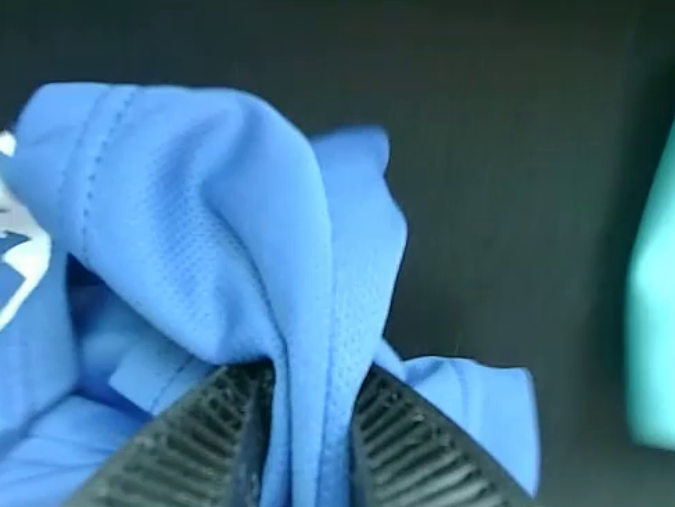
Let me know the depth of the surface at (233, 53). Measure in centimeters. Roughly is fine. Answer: About 22 centimeters.
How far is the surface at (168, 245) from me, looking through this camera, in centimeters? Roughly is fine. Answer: 12 centimeters.
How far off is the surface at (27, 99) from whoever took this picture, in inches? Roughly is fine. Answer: Depth: 9 inches.
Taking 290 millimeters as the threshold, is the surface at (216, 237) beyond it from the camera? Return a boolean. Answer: false
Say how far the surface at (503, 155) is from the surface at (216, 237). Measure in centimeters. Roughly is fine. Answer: ~13 centimeters
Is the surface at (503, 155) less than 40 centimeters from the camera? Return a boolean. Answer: true
